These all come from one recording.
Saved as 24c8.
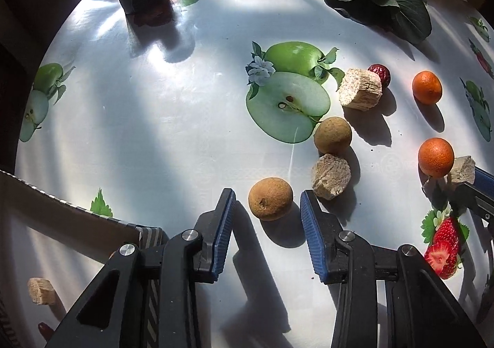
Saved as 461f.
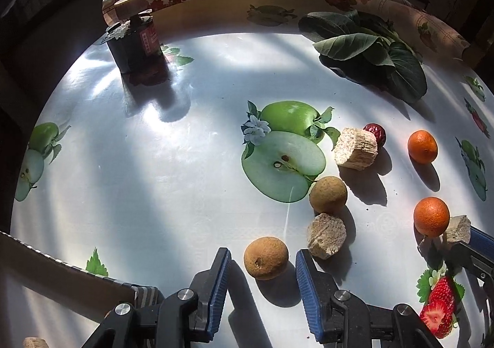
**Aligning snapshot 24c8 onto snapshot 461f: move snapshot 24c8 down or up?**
down

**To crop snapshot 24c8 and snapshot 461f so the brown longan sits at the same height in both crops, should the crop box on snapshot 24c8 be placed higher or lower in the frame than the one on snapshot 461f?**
higher

